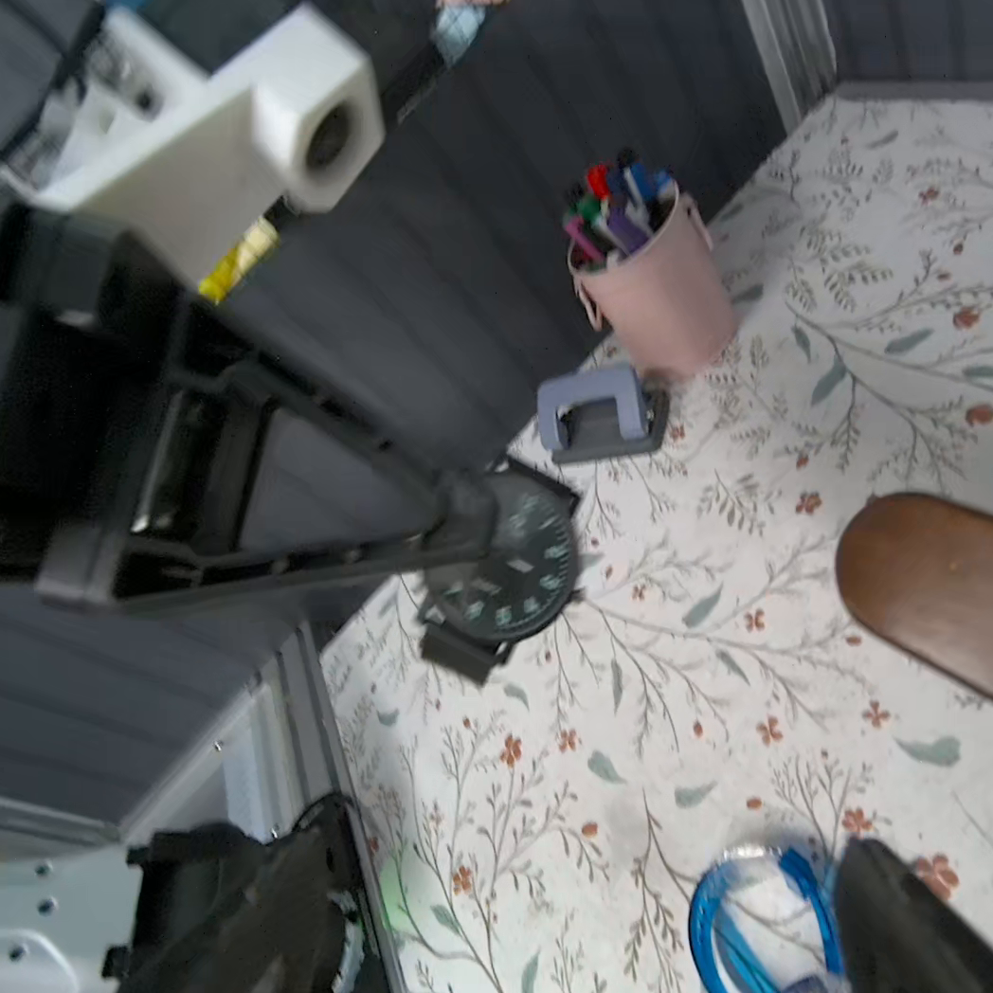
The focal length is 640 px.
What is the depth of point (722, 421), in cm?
47.9
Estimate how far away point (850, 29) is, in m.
0.596
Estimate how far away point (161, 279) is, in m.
0.109
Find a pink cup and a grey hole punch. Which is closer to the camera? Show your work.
Pink cup: pixel (660, 297), depth ≈ 46.9 cm
Grey hole punch: pixel (604, 416), depth ≈ 53.6 cm
Compare the depths: 46.9 < 53.6
Answer: pink cup
